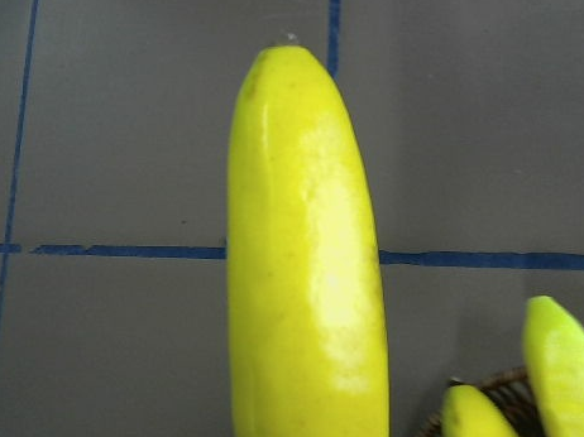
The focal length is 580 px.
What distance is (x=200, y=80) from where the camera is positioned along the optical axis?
0.528 meters

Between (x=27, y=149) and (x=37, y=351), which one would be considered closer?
(x=37, y=351)

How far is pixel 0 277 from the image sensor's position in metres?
0.640

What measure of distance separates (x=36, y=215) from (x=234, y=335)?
1.777 ft

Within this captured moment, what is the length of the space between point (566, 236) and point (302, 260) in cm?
28.0

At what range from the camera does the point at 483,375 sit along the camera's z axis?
1.252ft

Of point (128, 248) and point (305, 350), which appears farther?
point (128, 248)

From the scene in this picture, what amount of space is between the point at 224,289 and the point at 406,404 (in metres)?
0.170

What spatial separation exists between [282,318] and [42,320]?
0.529 m

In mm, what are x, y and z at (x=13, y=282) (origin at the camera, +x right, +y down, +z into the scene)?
(-304, 70, 627)

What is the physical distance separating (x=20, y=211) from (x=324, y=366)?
590 millimetres

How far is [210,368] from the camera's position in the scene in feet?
1.591

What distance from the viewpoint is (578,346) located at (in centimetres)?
29.1

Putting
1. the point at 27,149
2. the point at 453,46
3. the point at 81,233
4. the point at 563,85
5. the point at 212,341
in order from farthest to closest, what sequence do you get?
the point at 27,149, the point at 81,233, the point at 212,341, the point at 453,46, the point at 563,85

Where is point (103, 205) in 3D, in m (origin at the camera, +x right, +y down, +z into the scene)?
(-0.188, -0.013, 0.572)

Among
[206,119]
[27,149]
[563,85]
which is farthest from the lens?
[27,149]

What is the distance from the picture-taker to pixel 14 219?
0.640 meters

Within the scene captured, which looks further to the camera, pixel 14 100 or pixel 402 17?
pixel 14 100

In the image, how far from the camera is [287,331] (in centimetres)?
13.8

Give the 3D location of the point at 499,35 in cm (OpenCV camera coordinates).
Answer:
(14.1, -12.4, 39.9)

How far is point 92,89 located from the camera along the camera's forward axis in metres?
0.601

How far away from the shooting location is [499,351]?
0.379 meters

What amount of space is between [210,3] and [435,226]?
0.298m
